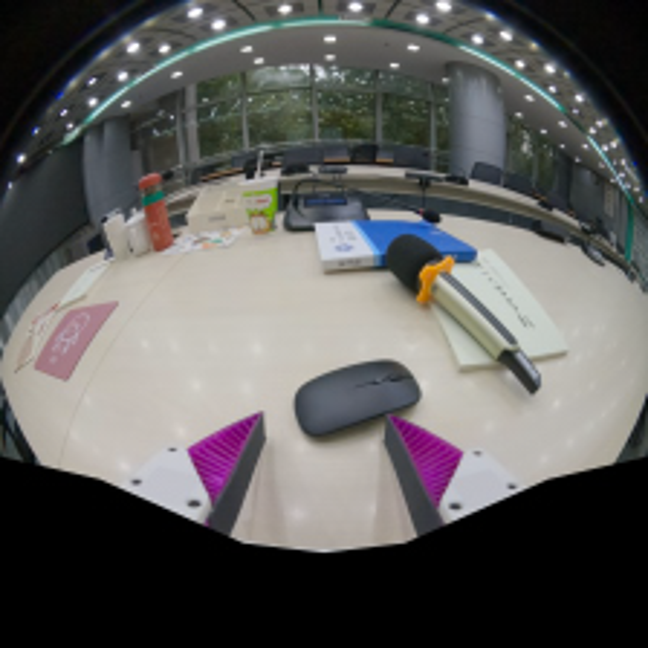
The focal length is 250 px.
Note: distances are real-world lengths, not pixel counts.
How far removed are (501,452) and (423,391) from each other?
0.334 ft

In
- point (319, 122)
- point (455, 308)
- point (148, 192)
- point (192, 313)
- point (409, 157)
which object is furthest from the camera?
point (319, 122)

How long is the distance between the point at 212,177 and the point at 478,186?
347.9cm

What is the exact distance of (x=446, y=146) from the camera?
416.9 centimetres

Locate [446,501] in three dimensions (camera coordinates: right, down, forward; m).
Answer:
(0.044, 0.064, 0.065)

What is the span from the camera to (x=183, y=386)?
0.764ft

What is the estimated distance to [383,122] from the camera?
12.868 ft

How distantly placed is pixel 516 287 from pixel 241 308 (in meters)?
0.445

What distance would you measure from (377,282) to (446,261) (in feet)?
0.380

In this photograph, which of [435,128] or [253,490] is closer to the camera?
[253,490]

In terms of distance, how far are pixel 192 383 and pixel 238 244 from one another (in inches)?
15.08

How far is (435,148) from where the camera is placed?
13.934 feet

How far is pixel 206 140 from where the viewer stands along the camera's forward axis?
3682 mm

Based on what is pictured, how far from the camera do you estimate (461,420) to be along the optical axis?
19.2cm

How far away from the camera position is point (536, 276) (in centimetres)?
40.2

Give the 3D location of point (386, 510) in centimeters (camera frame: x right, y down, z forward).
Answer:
(4.4, 13.5, 14.0)

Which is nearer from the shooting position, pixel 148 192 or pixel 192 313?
pixel 192 313

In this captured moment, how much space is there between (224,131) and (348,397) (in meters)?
5.587

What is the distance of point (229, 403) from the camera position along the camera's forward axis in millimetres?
219

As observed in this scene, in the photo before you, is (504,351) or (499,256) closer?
(504,351)

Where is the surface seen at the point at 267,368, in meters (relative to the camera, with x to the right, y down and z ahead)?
(-0.058, 0.047, 0.252)

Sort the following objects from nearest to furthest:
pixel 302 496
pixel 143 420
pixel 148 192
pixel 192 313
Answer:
pixel 302 496
pixel 143 420
pixel 192 313
pixel 148 192

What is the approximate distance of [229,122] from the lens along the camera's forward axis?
3543mm
